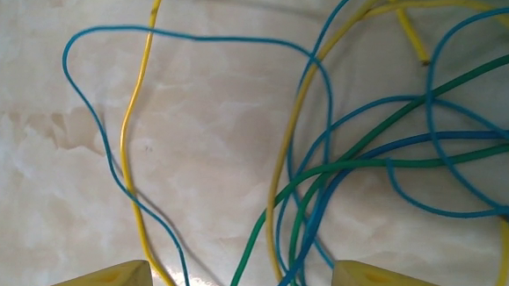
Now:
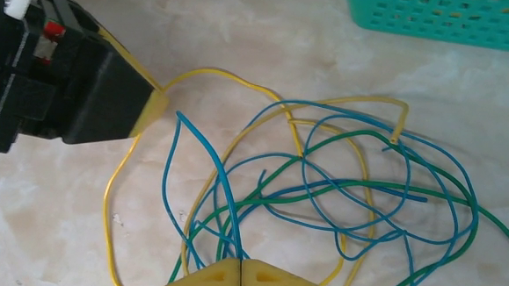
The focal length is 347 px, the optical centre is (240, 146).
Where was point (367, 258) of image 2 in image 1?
out of view
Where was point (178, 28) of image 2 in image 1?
[222, 0]
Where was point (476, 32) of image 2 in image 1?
out of view
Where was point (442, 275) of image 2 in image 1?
out of view
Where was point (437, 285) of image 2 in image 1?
out of view
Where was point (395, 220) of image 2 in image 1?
out of view
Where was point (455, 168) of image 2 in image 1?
out of view
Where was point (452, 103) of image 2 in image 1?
out of view
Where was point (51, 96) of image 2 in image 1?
out of view
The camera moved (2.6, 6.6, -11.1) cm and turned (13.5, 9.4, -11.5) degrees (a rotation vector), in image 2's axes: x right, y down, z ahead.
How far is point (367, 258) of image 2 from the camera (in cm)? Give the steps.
In image 1: out of view, so can't triangulate
Depth ≈ 21.7 cm
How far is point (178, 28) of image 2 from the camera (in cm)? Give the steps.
In image 1: (222, 0)
Lens distortion: small
Without the rotation = (222, 0) rotated by (-13.5, -9.4, 11.5) degrees = (188, 81)
Disparity in y = 81 - 28 = 53 px
Pixels from centre = 81 - 146 = -65 px
Depth = (focal length * move down - pixels from centre * move ahead) / disparity = (347 * 6.6 - (-65) * (-11.1)) / 53 = (2290.2 - 721.5) / 53 = 1568.7 / 53 = 29.6 cm
